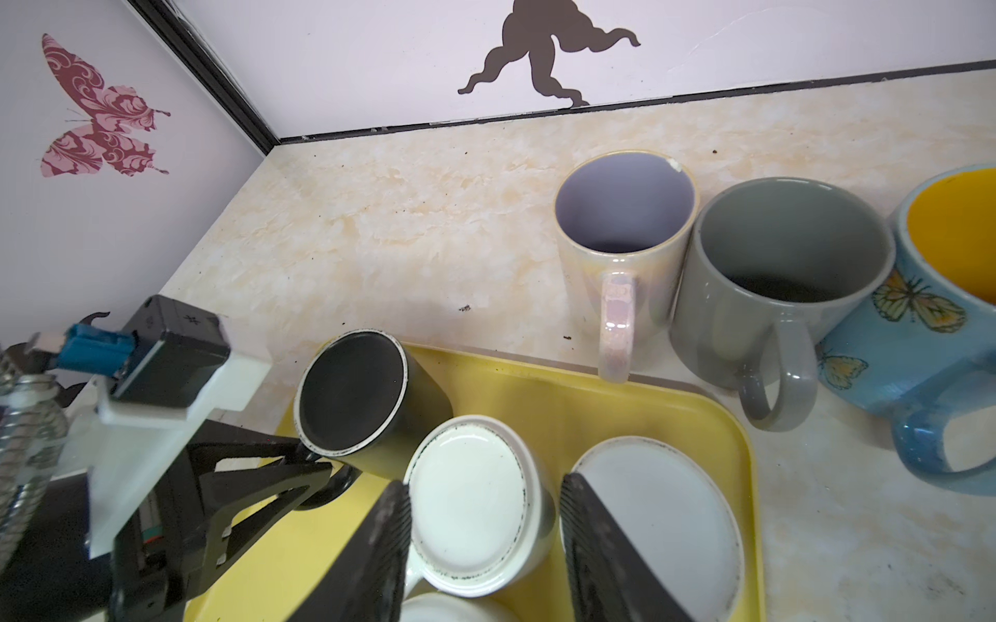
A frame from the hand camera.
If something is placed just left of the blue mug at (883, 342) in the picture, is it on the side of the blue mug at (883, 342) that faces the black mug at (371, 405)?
yes
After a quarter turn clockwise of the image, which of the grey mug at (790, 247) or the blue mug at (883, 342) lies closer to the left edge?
the blue mug
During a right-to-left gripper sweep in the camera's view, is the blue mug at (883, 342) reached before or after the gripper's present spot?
before
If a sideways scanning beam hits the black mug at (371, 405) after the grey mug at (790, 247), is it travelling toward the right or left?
left
